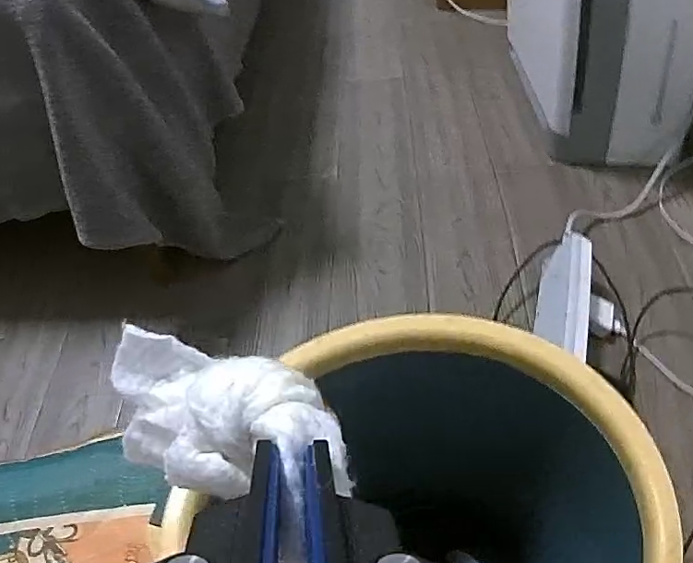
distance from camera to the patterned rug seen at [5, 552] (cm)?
27.2 centimetres.
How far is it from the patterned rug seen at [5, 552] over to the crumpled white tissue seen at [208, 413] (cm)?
25.8 centimetres.
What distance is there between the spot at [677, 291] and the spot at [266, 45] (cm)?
102.5 centimetres.
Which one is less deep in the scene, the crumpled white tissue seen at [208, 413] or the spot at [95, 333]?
The crumpled white tissue seen at [208, 413].
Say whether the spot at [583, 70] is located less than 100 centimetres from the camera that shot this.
Yes.
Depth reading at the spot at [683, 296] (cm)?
65.0 centimetres.
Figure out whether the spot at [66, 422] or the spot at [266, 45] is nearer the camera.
The spot at [66, 422].
